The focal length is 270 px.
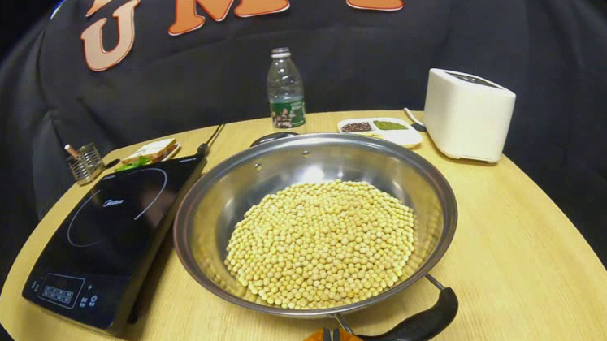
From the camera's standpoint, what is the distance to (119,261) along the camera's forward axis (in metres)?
0.208

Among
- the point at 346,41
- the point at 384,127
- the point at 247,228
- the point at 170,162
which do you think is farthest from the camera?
the point at 346,41

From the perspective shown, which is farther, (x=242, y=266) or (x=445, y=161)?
(x=445, y=161)

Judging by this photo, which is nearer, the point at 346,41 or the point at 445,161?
the point at 445,161

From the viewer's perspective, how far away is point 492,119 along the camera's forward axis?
348mm

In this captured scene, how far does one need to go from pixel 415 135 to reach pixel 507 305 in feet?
1.347

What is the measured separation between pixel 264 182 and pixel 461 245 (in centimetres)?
25.1

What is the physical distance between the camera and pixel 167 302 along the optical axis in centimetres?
20.6

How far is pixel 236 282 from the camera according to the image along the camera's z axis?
0.686 feet

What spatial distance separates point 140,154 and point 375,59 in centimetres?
68.1

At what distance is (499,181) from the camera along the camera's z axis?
34.8 cm

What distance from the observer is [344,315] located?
0.593 feet

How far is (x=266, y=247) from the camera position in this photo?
24.7 cm

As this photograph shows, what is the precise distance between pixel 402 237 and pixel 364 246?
39 millimetres

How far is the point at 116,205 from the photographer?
0.308 meters

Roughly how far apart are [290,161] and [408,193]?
15.3 centimetres

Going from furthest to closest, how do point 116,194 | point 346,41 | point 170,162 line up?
1. point 346,41
2. point 170,162
3. point 116,194

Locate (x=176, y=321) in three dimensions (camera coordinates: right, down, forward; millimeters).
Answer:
(-126, 151, 185)

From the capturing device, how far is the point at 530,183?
33.2 cm

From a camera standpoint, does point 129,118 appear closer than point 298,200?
No

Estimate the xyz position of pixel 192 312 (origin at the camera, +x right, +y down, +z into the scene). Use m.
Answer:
(-0.110, 0.144, 0.196)

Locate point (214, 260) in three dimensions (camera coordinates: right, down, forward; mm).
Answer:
(-85, 91, 220)

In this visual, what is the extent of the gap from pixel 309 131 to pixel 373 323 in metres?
0.510
